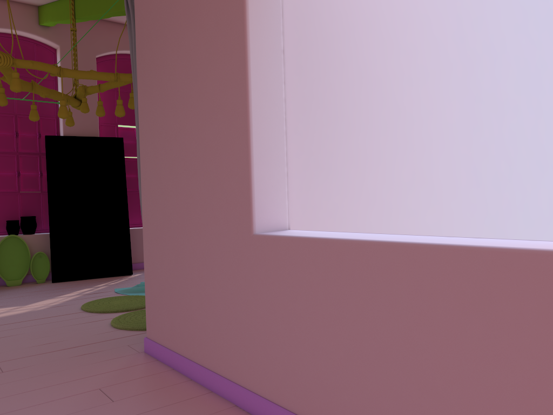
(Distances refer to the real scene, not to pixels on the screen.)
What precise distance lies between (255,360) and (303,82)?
154cm

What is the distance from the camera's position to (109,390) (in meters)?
2.83

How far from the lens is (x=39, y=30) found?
23.6 feet

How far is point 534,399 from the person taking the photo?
4.42ft

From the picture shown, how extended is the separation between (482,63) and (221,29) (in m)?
2.40

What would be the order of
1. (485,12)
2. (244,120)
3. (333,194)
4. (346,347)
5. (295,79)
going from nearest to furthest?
(346,347) < (244,120) < (295,79) < (333,194) < (485,12)

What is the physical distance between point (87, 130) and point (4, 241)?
209 cm

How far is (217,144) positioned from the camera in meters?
2.65

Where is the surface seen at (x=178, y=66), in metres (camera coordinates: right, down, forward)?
(-0.61, -0.91, 2.98)

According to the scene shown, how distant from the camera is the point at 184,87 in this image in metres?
2.92

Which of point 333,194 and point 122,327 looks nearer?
point 333,194

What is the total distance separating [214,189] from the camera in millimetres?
2688

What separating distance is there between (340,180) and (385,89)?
2.44 ft

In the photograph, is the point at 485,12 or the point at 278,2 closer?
the point at 278,2

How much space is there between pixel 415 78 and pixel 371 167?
31.5 inches

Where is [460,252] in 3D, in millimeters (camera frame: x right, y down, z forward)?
(580, 125, 1512)

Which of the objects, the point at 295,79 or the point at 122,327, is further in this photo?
the point at 122,327

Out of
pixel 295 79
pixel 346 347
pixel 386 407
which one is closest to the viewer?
pixel 386 407

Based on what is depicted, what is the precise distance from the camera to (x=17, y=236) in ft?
22.4

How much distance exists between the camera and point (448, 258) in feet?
5.07

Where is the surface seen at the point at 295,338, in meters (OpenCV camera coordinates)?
(0.08, 0.57, 2.18)

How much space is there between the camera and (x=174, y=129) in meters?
3.06

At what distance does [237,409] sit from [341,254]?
1.15 m
